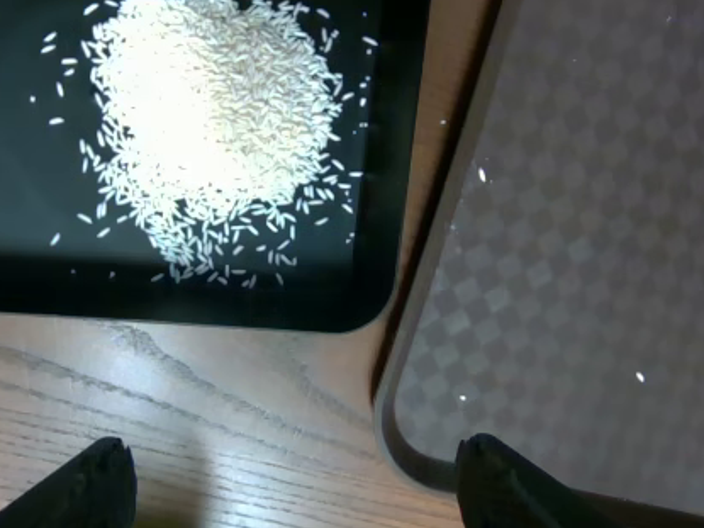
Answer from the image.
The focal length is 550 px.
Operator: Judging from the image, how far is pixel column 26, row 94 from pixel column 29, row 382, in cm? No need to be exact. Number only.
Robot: 14
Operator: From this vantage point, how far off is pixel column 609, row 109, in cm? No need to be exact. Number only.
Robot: 29
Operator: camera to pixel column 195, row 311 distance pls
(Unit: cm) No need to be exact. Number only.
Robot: 24
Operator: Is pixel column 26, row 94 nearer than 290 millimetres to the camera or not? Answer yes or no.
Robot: Yes.
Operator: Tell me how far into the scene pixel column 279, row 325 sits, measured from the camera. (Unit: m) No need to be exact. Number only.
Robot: 0.24
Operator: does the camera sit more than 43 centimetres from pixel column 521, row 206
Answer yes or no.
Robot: No.
